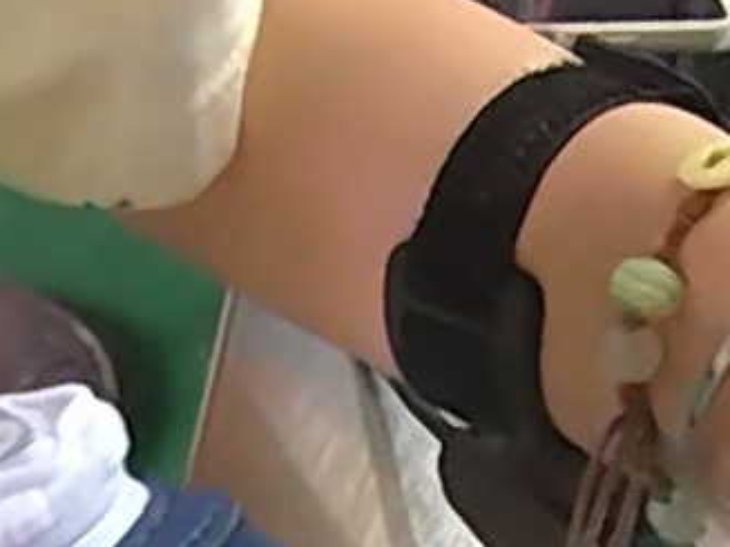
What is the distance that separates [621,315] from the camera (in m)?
0.188

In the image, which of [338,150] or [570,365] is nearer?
[570,365]

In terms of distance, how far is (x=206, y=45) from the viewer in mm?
246

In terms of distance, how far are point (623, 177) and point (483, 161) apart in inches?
1.17

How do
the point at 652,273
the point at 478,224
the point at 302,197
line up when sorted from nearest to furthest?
1. the point at 652,273
2. the point at 478,224
3. the point at 302,197

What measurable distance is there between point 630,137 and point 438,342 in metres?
0.046

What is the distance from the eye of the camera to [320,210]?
0.792ft

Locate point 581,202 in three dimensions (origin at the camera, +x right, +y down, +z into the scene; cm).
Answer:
(3.2, -1.1, 20.3)

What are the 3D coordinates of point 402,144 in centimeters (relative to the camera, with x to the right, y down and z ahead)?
(0.6, -2.2, 23.3)

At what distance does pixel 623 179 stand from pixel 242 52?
0.089m

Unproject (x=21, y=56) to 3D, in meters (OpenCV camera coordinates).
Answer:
(-0.062, -0.039, 0.251)

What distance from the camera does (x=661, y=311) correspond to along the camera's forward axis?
0.183 meters

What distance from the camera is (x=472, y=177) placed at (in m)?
0.222

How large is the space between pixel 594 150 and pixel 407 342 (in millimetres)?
47

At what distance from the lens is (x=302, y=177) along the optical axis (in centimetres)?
24.6

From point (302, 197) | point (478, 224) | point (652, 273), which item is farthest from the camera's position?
point (302, 197)

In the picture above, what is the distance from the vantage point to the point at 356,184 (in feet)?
0.776

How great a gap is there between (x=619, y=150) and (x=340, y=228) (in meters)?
0.055

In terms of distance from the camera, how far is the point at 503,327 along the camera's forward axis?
21.3 cm

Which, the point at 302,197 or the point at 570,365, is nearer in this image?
the point at 570,365

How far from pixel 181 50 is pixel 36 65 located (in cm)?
2.8

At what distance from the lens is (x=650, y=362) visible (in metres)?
0.190

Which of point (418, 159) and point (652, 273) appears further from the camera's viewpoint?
point (418, 159)
